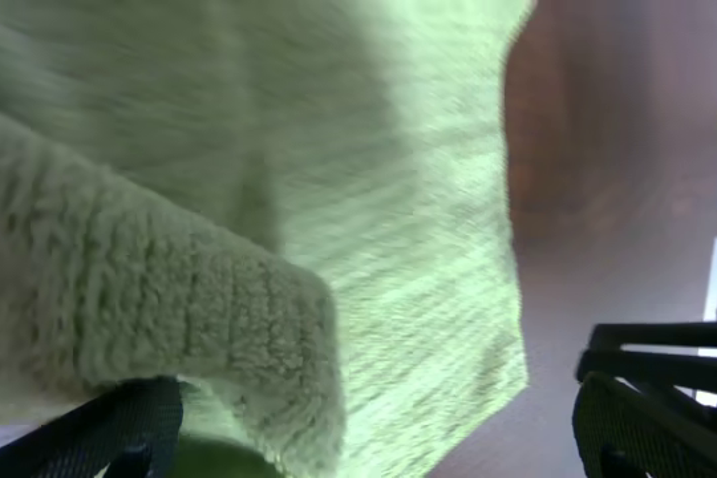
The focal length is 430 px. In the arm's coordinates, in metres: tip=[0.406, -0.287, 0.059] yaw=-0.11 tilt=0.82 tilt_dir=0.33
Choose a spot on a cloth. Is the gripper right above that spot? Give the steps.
Cloth: at (384, 173)
Where the gripper would land: (232, 320)
Error right in the picture ~ 0.067 m
Error up in the picture ~ 0.050 m
Picture right, in the arm's axes = (cos(yaw), sin(yaw)) = (cos(-0.11), sin(-0.11)) = (0.994, -0.110)
Picture up, in the arm's axes = (-sin(yaw), cos(yaw)) = (0.110, 0.994)
Move = error right * picture right + error up * picture up = 0.067 * (0.994, -0.110) + 0.050 * (0.110, 0.994) = (0.072, 0.042) m
Target = tip + move = (0.406, -0.287) + (0.072, 0.042) = (0.478, -0.245) m
Length of the move = sqrt(0.072**2 + 0.042**2) = 0.083 m
Lined up (within 0.02 m)? 0.083 >= 0.02, so no
